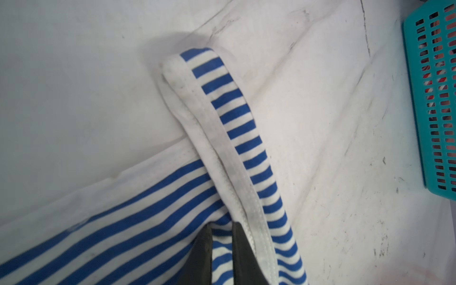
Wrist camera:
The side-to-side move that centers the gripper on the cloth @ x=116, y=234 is 51 mm to the left.
